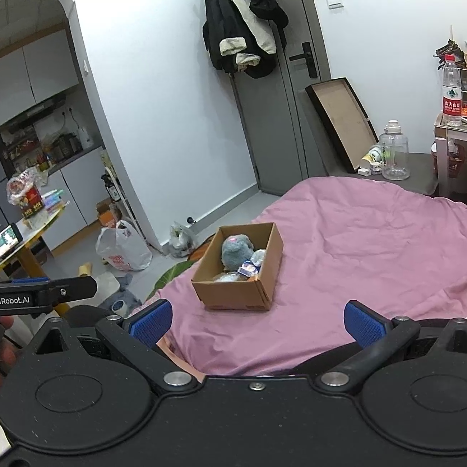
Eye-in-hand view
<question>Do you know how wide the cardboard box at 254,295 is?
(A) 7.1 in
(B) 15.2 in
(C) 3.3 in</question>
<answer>(A)</answer>
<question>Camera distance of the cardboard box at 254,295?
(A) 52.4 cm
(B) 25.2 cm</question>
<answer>(A)</answer>
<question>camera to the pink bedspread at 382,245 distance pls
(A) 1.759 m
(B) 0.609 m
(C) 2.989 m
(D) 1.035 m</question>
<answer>(B)</answer>
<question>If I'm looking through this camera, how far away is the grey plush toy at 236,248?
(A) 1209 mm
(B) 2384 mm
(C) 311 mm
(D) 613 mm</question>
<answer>(D)</answer>
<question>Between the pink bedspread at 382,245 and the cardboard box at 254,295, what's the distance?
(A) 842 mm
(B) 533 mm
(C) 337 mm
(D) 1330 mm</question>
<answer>(C)</answer>
